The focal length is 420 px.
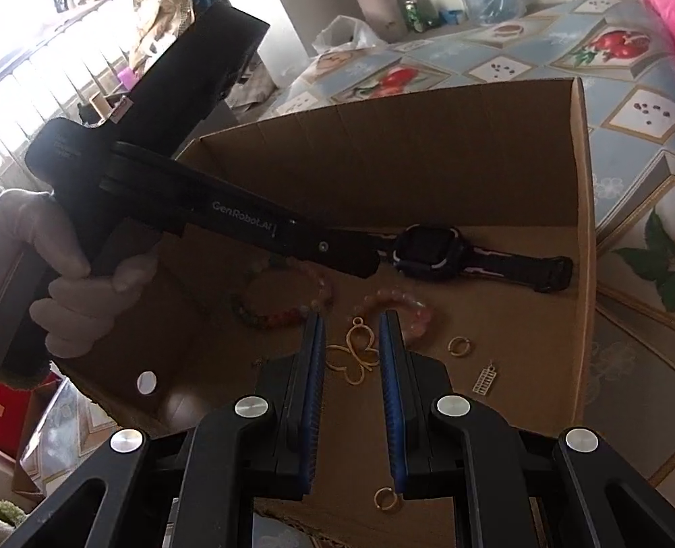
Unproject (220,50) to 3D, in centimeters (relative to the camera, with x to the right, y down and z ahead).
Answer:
(-6.3, -11.6, 19.0)

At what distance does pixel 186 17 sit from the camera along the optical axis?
1.657 meters

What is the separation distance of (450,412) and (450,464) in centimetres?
1.1

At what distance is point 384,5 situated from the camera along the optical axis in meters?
1.678

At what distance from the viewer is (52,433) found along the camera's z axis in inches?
14.36

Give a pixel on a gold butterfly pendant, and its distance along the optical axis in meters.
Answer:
(357, 358), 0.256 meters

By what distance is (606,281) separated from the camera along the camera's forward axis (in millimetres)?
204

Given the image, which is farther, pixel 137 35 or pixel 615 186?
pixel 137 35

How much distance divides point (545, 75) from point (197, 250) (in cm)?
39.3

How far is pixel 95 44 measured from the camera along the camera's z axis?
75.98 inches

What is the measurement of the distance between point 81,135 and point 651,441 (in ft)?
1.017

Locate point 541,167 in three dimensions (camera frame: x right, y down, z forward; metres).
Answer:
(0.122, -0.062, 0.220)

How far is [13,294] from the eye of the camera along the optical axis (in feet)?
0.577

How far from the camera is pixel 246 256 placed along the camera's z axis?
0.359 m

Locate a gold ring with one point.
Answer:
[388,499]

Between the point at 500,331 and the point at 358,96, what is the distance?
1.400 feet

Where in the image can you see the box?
(583, 203)

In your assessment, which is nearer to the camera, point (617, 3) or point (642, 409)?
point (642, 409)

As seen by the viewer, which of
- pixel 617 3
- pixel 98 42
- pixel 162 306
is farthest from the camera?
pixel 98 42

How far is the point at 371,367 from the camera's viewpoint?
249 millimetres
